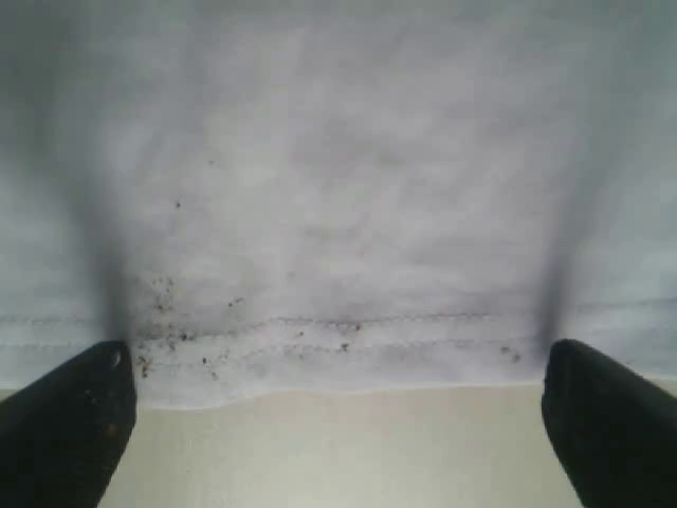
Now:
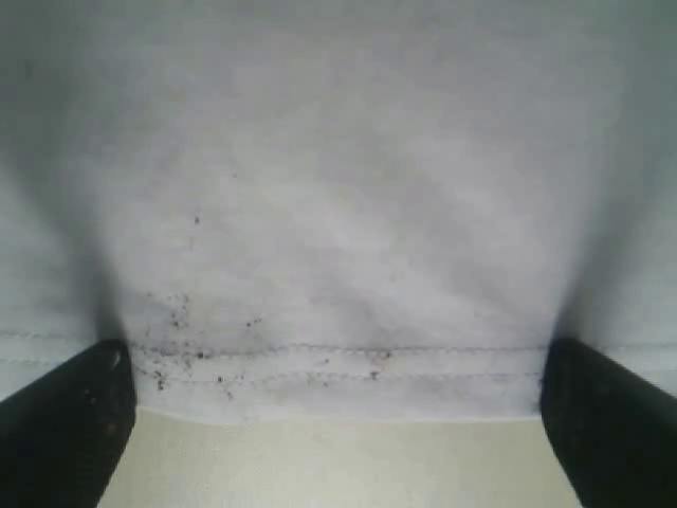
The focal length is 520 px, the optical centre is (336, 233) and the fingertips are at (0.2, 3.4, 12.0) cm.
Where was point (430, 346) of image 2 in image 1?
[397, 316]
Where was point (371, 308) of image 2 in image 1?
[346, 281]
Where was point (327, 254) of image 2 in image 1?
[303, 232]
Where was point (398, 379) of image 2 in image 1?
[367, 349]
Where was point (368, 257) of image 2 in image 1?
[345, 234]
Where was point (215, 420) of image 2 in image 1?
[199, 403]
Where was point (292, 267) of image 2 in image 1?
[270, 246]
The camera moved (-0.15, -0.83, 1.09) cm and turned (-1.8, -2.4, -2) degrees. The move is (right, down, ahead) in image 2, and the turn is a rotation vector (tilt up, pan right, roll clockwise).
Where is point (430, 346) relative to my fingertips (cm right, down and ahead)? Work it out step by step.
Same point in image 1: (397, 316)
Lens distortion: small
With the camera's turn undone = (397, 316) rotated by (1.8, 2.4, 2) degrees = (416, 302)
Shift in y = 302 - 346 = -44 px
Pixels from centre = 302 - 233 = 69 px
Depth = (focal length * move down - pixels from centre * move ahead) / shift = (520 * (-0.83) - 69 * 1.09) / (-44) = (-431.6 - 75.21) / (-44) = -506.81 / (-44) = 11.5 cm
Right of the camera = (x - centre x) * depth / focal length = (430 - 336) * 11.5 / 520 = 2.1 cm
Down from the camera = (y - centre y) * depth / focal length = (346 - 233) * 11.5 / 520 = 2.5 cm
Offset = (right, down, depth) - fingertips = (2.1, 2.5, 11.5) - (0.2, 3.4, 12.0) = (1.9, -0.9, -0.5) cm
Between the fingers? maybe
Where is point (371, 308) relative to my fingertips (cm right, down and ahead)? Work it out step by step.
Same point in image 1: (346, 281)
Lens distortion: small
With the camera's turn undone = (346, 281) rotated by (1.8, 2.4, 2) degrees = (366, 265)
Shift in y = 265 - 308 = -43 px
Pixels from centre = 265 - 233 = 32 px
Depth = (focal length * move down - pixels from centre * move ahead) / shift = (520 * (-0.83) - 32 * 1.09) / (-43) = (-431.6 - 34.88) / (-43) = -466.48 / (-43) = 10.8 cm
Right of the camera = (x - centre x) * depth / focal length = (371 - 336) * 10.8 / 520 = 0.7 cm
Down from the camera = (y - centre y) * depth / focal length = (308 - 233) * 10.8 / 520 = 1.6 cm
Offset = (right, down, depth) - fingertips = (0.7, 1.6, 10.8) - (0.2, 3.4, 12.0) = (0.5, -1.8, -1.2) cm
Between the fingers? no
